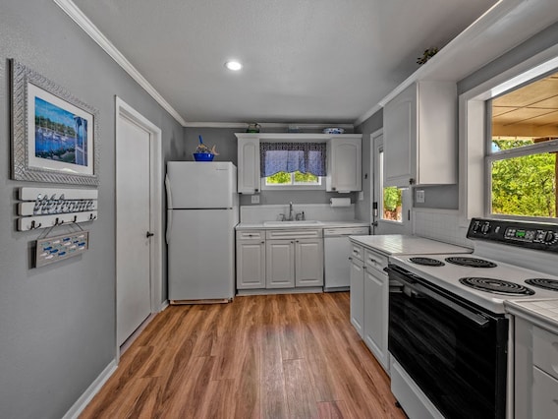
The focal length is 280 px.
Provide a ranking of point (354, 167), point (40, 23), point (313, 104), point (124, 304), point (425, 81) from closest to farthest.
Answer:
point (40, 23) → point (425, 81) → point (124, 304) → point (313, 104) → point (354, 167)

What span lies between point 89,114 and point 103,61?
49 centimetres

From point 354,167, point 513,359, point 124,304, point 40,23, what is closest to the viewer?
point 513,359

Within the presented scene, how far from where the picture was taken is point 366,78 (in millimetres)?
2686

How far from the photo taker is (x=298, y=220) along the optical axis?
4.31 metres

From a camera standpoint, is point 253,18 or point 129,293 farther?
point 129,293

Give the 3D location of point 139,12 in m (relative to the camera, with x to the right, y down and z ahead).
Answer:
(-0.86, -1.21, 1.74)

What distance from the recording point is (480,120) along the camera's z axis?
79.1 inches

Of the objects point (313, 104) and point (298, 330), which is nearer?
point (298, 330)

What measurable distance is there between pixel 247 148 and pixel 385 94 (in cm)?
194

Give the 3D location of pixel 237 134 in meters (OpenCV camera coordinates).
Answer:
(-0.58, -1.06, 3.98)

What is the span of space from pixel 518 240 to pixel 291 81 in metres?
2.22

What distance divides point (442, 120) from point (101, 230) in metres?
2.64

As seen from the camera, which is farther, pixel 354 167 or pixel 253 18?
pixel 354 167

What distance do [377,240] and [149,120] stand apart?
255cm

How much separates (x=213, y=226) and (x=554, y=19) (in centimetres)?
320

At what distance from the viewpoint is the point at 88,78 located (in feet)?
6.16

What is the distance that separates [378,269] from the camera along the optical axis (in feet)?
6.81

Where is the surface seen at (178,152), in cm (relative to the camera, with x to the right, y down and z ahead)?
(-140, -79, 395)

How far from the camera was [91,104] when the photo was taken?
1915mm

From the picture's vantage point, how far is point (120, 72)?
7.56 ft

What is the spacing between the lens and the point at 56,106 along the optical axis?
1.55 meters

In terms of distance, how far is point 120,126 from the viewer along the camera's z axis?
2.45 metres
